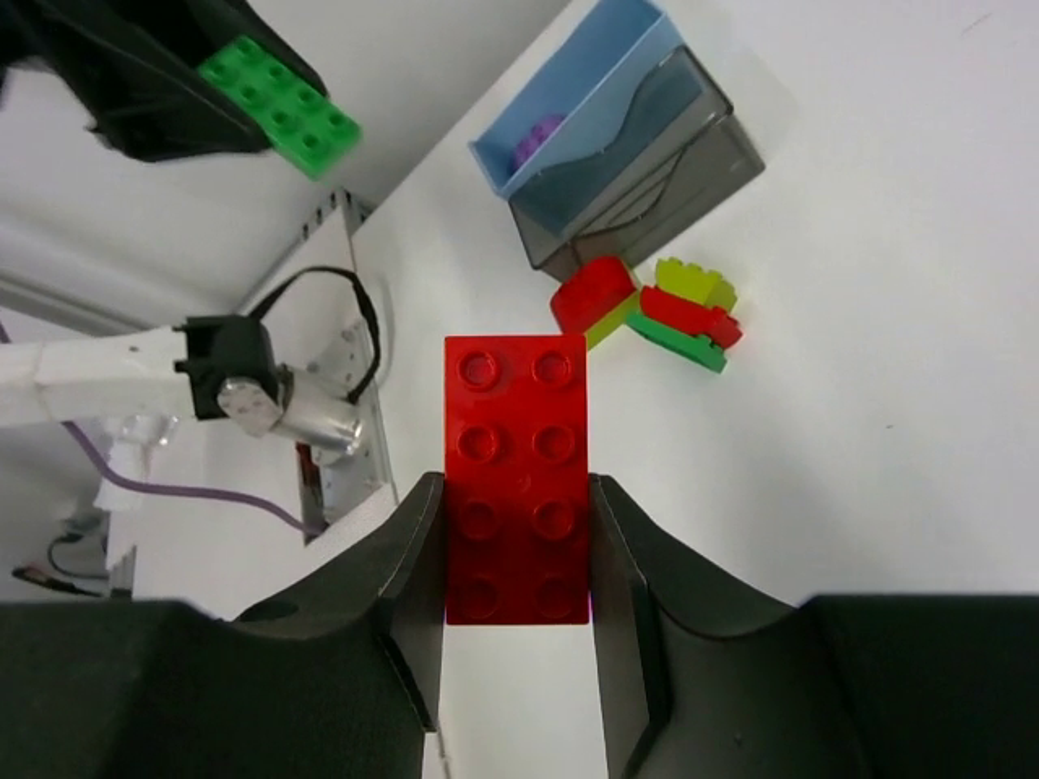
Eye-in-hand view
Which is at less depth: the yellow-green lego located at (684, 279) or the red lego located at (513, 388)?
the red lego
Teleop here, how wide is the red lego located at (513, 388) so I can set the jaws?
3.0 centimetres
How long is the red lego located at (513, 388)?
6.3 centimetres
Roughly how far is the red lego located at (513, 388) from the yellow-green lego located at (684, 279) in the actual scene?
28.5 centimetres
